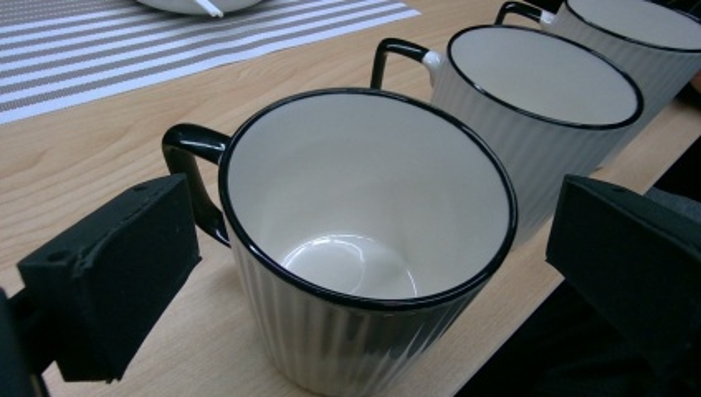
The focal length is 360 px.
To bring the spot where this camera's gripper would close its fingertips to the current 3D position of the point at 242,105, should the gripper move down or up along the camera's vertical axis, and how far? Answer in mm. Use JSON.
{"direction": "up", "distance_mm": 70}

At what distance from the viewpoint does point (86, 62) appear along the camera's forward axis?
30.2cm

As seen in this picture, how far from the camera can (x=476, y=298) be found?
7.73 inches

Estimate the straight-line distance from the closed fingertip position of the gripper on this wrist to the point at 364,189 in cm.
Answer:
5.6

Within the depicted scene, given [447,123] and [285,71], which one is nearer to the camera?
[447,123]

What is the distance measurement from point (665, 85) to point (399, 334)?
0.220 metres

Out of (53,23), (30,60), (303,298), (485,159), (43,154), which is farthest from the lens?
(53,23)

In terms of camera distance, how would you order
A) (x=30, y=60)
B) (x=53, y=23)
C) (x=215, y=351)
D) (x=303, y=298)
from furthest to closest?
(x=53, y=23)
(x=30, y=60)
(x=215, y=351)
(x=303, y=298)

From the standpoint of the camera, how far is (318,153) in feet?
0.484

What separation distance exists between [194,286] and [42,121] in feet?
0.596

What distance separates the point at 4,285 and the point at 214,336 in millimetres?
107

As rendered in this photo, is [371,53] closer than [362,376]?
No

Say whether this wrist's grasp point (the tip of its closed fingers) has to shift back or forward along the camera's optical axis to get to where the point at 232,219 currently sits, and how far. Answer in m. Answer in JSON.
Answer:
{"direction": "back", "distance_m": 0.023}

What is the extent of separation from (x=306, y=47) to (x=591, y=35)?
0.804ft

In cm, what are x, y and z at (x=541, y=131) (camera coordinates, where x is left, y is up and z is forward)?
(-7.2, 2.5, 13.5)

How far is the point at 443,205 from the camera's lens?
14.0 cm

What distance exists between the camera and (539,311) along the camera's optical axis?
0.193 metres

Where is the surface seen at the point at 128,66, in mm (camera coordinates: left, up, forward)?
(190, 112, 303)

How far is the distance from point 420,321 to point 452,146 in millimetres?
69

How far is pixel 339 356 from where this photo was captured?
106mm

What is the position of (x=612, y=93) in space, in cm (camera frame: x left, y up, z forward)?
(-11.3, 4.6, 15.4)

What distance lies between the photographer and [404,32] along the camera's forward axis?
1.319ft

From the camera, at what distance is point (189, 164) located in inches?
5.15

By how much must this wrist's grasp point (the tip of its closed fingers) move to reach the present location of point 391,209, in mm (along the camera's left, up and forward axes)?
(-14, -9, 59)

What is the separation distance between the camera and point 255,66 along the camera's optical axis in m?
0.324

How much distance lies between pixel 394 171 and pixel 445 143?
0.096ft

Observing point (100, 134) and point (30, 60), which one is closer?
point (100, 134)
